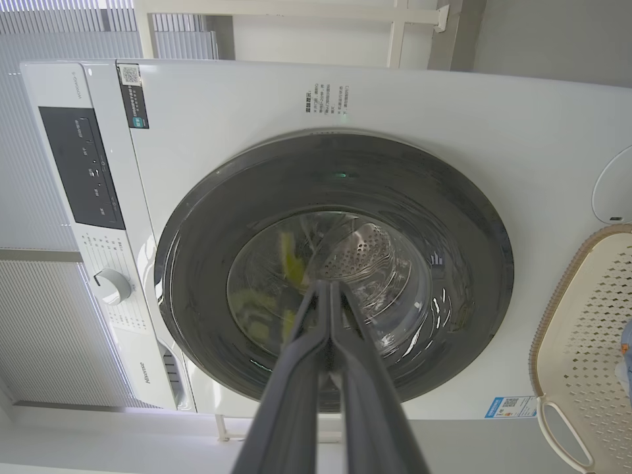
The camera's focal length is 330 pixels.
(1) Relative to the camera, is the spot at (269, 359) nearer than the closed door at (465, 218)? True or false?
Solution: False
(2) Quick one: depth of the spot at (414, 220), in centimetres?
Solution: The depth is 38.6 cm.
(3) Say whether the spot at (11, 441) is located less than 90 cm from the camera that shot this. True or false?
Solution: False
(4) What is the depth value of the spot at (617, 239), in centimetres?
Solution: Around 37.9 cm.
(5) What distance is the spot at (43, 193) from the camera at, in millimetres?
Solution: Roughly 1565 mm.
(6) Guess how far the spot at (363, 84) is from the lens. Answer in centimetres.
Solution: Estimated at 35.7 cm.
